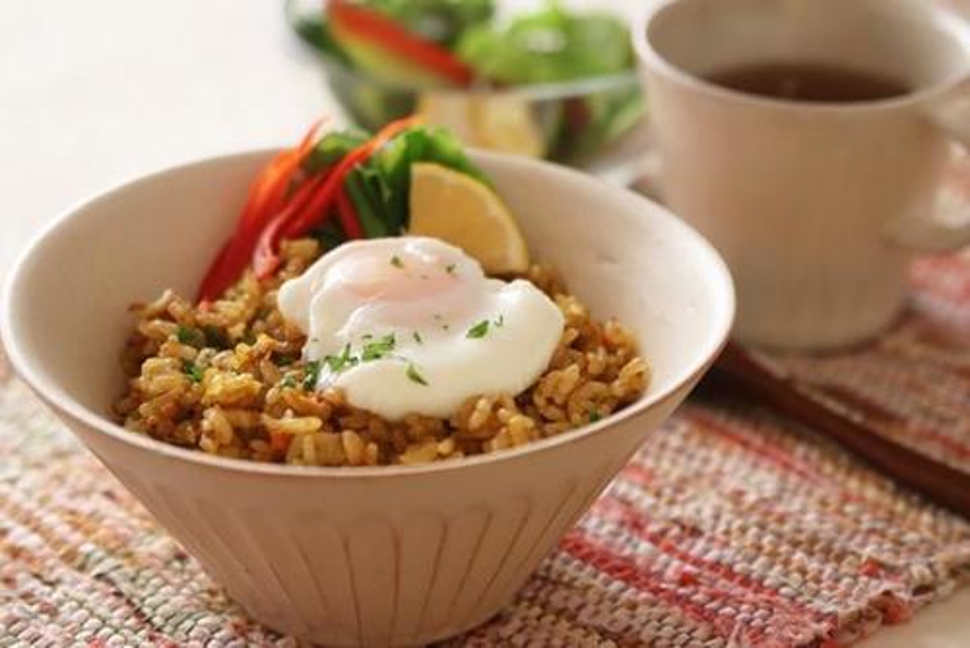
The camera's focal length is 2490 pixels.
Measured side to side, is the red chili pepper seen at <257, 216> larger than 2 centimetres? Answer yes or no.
no

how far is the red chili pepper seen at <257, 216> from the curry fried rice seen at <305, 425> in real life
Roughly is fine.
about 12 centimetres

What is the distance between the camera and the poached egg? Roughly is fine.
about 65 centimetres

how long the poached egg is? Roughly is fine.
about 7 centimetres

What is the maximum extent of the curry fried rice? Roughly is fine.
about 13 centimetres

